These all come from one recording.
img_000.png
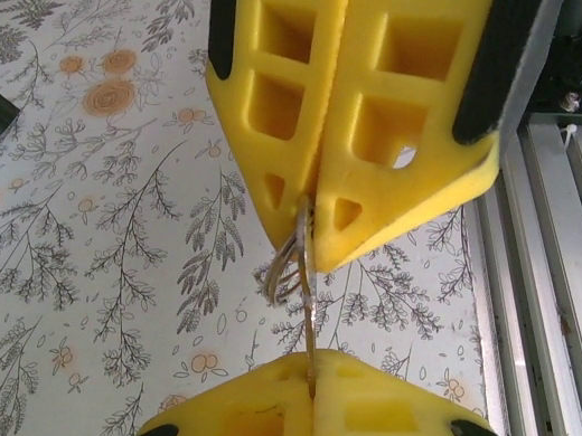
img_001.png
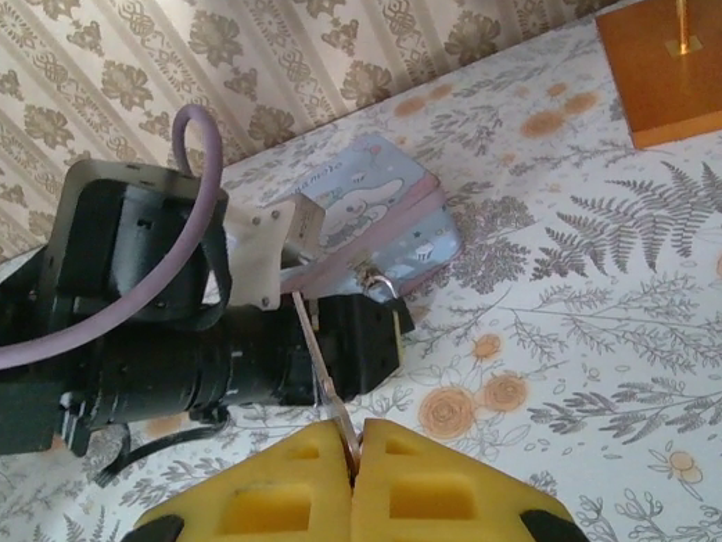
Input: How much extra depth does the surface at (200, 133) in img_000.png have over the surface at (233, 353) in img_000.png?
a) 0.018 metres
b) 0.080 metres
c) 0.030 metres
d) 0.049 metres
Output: b
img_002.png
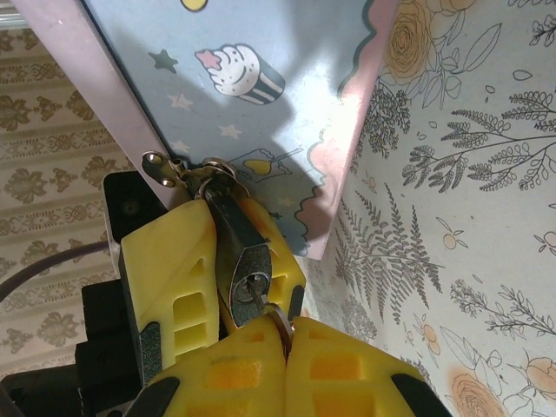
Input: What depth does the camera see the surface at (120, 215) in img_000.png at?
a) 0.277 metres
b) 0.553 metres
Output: a
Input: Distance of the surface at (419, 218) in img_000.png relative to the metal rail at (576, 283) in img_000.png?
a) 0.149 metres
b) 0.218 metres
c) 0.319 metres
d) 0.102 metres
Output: b
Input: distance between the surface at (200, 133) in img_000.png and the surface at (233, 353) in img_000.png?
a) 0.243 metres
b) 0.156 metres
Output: b
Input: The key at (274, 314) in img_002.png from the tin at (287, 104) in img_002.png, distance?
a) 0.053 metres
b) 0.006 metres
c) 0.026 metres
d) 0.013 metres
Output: a
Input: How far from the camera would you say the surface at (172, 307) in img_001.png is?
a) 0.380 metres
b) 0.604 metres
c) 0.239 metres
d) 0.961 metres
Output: c
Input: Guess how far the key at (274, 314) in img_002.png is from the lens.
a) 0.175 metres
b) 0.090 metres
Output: b
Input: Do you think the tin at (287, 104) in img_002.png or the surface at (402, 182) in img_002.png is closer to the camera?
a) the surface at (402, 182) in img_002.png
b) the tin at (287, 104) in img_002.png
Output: b
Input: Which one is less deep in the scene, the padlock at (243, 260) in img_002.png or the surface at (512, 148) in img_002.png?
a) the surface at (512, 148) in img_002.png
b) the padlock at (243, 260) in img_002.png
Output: b
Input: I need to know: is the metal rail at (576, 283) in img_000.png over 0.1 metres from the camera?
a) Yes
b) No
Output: a
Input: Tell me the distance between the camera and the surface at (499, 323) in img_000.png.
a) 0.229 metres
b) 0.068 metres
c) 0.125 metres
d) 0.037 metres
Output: a
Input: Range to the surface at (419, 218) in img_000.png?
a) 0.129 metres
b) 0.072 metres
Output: b
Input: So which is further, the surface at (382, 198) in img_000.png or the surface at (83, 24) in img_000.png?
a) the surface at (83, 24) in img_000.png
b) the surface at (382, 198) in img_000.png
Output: a
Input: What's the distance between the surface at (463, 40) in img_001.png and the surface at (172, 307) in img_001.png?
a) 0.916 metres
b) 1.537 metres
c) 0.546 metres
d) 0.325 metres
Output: c
